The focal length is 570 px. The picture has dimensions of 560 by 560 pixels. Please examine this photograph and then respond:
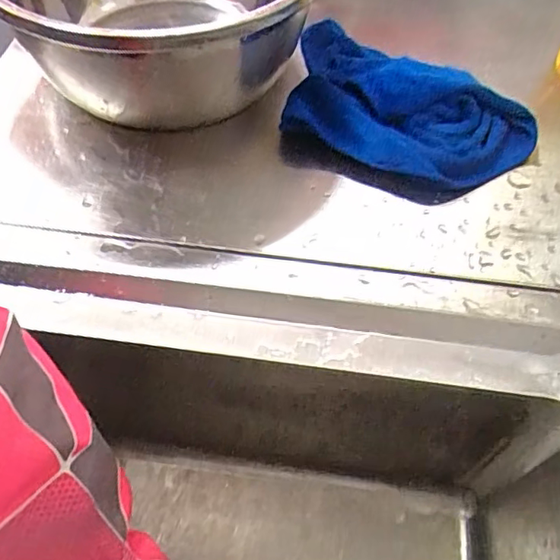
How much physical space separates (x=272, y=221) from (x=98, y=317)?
0.139m

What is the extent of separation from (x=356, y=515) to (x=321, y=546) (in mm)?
41

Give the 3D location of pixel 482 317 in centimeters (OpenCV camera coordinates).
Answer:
(13.2, 2.5, 37.1)

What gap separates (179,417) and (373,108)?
11.61 inches

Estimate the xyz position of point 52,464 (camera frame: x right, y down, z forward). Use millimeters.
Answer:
(-102, 83, 255)

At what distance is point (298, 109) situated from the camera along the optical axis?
1.491 feet

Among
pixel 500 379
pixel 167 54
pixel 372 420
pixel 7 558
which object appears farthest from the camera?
pixel 372 420

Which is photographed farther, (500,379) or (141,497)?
(141,497)

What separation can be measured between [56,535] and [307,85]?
37.2 cm

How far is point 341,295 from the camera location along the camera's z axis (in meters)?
0.382

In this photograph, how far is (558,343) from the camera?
36.3 centimetres

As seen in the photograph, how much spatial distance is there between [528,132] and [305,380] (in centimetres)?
27.0

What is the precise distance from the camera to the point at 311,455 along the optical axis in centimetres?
49.5

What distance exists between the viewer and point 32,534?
9.90 inches

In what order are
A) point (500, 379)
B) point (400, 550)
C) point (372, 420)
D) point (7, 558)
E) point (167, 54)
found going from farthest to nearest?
point (400, 550) → point (372, 420) → point (167, 54) → point (500, 379) → point (7, 558)

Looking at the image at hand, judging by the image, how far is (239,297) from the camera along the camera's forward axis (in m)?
0.381

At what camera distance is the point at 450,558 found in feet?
1.612

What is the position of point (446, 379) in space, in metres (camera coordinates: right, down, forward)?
(0.103, 0.061, 0.351)

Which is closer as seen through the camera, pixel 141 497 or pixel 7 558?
pixel 7 558

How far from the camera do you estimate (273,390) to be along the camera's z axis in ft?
1.323

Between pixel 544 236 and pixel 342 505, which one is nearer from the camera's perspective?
pixel 544 236

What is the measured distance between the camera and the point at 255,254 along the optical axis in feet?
1.301

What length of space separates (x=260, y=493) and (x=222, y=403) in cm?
13.3
